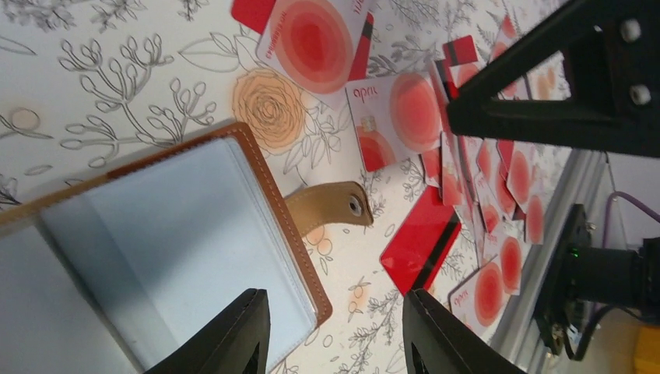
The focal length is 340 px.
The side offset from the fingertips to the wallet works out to 6.8 cm to the left.
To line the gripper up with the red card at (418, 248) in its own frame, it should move 5.6 cm to the right and 6.4 cm down.
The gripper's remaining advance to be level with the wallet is 2.0 cm.
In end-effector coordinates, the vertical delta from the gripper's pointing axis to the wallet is 0.4 cm up.
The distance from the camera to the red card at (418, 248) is 23.0 cm.
